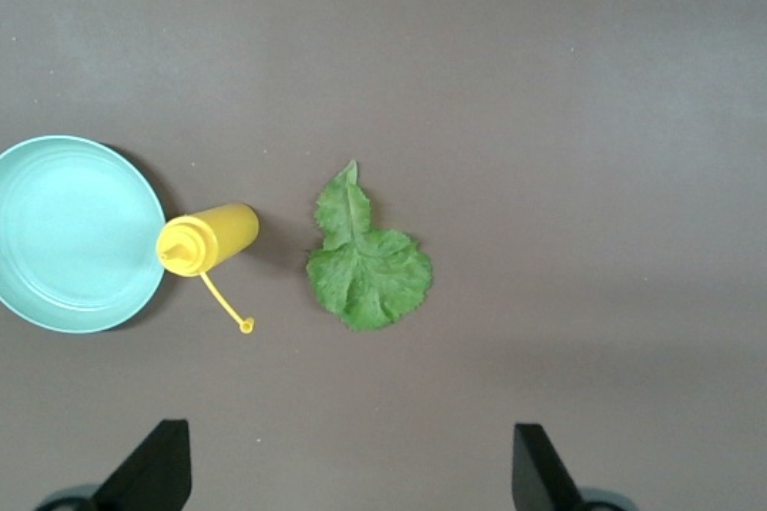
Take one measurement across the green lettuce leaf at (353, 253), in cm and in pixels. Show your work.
Actual span ≈ 14.3 cm
Edge pixels: (316, 205), (402, 316)
Apparent span = √((402 − 316)² + (316 − 205)²) = 140 px
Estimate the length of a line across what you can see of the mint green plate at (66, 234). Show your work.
Actual span ≈ 19.7 cm
Edge pixels: (66, 136), (66, 331)
Apparent span = 331 − 136 = 195 px
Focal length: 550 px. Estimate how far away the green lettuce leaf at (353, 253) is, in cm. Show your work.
Depth = focal length × actual span / apparent span = 550 × 14.3 / 140 = 56.2 cm
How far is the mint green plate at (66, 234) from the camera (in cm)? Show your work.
Depth = focal length × actual span / apparent span = 550 × 19.7 / 195 = 55.6 cm
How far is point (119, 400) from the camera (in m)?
0.59
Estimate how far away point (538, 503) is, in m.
0.12
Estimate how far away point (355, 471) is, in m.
0.61
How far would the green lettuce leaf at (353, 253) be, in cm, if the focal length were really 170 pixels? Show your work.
Depth = focal length × actual span / apparent span = 170 × 14.3 / 140 = 17.4 cm
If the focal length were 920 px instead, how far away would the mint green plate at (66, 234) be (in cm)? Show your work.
Depth = focal length × actual span / apparent span = 920 × 19.7 / 195 = 92.9 cm
